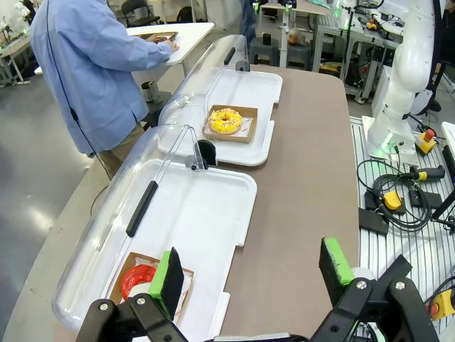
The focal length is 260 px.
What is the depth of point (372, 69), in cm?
191.1
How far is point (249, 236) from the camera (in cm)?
53.7
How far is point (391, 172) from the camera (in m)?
0.80
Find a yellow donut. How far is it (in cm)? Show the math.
Location: (225, 120)
Edges: (210, 121), (241, 121)
Size in the image = 241 − 210 = 31 px
True size ≈ 9.0 cm
Depth = focal length × true size / size in the image = 260 × 9.0 / 31 = 75.5 cm
